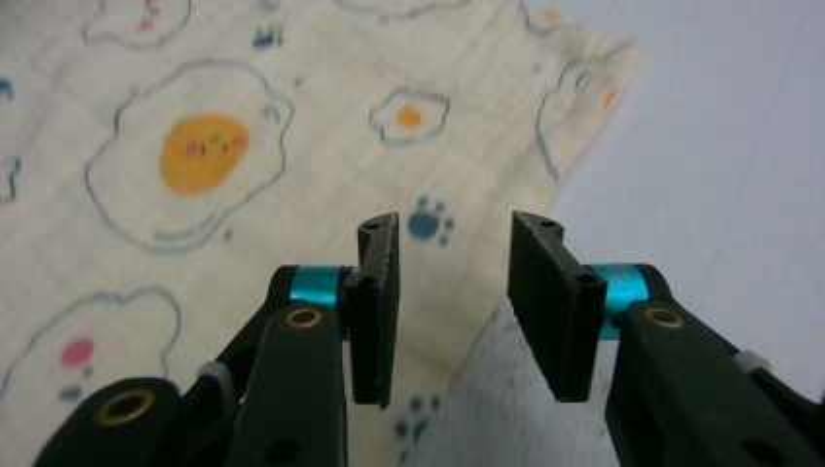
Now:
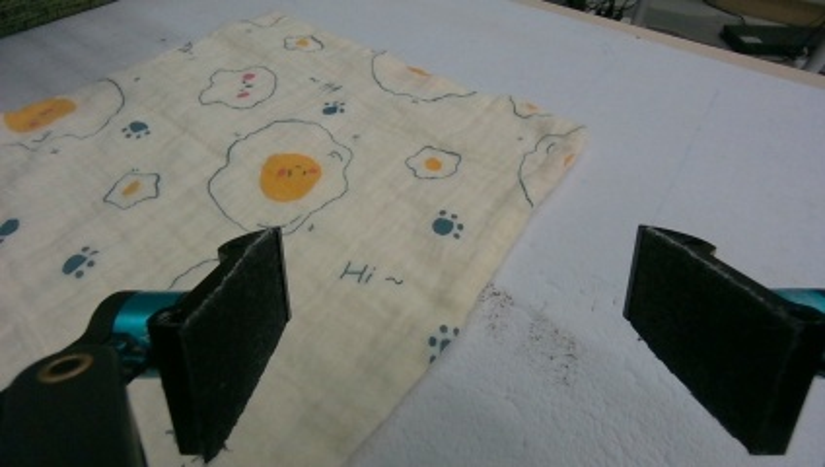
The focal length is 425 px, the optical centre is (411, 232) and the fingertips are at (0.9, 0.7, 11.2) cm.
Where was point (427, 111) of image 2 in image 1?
[400, 34]
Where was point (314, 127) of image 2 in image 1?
[240, 70]
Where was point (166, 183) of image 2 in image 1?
[28, 175]
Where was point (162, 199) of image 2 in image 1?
[22, 201]
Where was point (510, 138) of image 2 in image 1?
[522, 69]
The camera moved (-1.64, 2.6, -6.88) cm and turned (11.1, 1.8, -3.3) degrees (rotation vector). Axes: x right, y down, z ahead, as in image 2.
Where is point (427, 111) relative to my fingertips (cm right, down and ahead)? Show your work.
Match in image 1: (400, 34)
Lens distortion: small
Without the rotation = (400, 34) rotated by (-11.1, -1.8, 3.3) degrees = (396, 126)
Disparity in x = 396 − 427 = -31 px
Pixels from centre = 396 − 411 = -15 px
Depth = (focal length × move right − pixels from centre × move ahead) ÷ disparity = (425 × (-1.64) − (-15) × (-6.88)) ÷ (-31) = (-697 − 103.2) ÷ (-31) = -800.2 ÷ (-31) = 25.8 cm
Right of the camera = (x − centre x) × depth ÷ focal length = (427 − 411) × 25.8 ÷ 425 = 1.0 cm
Down from the camera = (y − centre y) × depth ÷ focal length = (111 − 232) × 25.8 ÷ 425 = -7.3 cm
Offset = (right, down, depth) − fingertips = (1.0, -7.3, 25.8) − (0.9, 0.7, 11.2) = (0.1, -8.0, 14.6) cm
Between the fingers? no
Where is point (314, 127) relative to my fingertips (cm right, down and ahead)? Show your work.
Match in image 1: (240, 70)
Lens distortion: small
Without the rotation = (240, 70) rotated by (-11.1, -1.8, 3.3) degrees = (241, 148)
Disparity in x = 241 − 314 = -73 px
Pixels from centre = 241 − 411 = -170 px
Depth = (focal length × move right − pixels from centre × move ahead) ÷ disparity = (425 × (-1.64) − (-170) × (-6.88)) ÷ (-73) = (-697 − 1169.6) ÷ (-73) = -1866.6 ÷ (-73) = 25.6 cm
Right of the camera = (x − centre x) × depth ÷ focal length = (314 − 411) × 25.6 ÷ 425 = -5.8 cm
Down from the camera = (y − centre y) × depth ÷ focal length = (127 − 232) × 25.6 ÷ 425 = -6.3 cm
Offset = (right, down, depth) − fingertips = (-5.8, -6.3, 25.6) − (0.9, 0.7, 11.2) = (-6.7, -7.0, 14.4) cm
Between the fingers? no
